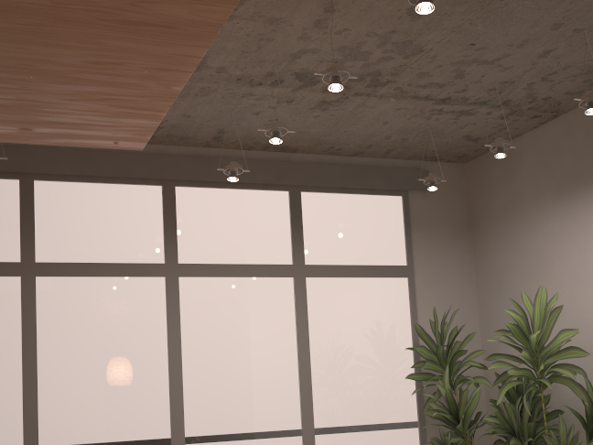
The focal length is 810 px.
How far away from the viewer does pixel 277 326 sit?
20.2 feet

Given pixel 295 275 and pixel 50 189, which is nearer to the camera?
pixel 50 189

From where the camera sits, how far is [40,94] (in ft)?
9.80

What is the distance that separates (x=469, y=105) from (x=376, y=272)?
1.58 metres

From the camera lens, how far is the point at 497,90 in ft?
17.6

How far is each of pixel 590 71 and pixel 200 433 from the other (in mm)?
3585

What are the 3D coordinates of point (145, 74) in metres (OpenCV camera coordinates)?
(-0.53, -0.51, 2.87)

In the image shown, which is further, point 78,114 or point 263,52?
point 263,52

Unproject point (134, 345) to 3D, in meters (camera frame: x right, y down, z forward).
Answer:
(-1.16, 0.88, 5.73)

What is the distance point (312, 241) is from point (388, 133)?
1.02m

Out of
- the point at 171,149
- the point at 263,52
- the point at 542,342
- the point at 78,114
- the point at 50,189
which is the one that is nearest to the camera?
the point at 78,114

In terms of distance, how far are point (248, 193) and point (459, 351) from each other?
6.56 feet

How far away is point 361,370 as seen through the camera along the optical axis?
6.35 m

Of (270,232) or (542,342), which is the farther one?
(270,232)

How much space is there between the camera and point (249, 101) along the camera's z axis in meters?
5.37

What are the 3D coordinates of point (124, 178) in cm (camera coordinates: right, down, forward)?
(-126, -32, 596)

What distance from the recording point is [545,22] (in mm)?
4502

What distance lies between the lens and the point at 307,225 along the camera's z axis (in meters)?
6.44

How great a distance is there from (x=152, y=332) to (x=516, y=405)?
8.44ft

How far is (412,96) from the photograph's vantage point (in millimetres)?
5472

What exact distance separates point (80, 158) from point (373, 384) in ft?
9.29

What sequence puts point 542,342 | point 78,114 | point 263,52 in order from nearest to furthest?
1. point 78,114
2. point 263,52
3. point 542,342

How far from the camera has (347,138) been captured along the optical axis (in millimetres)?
6265
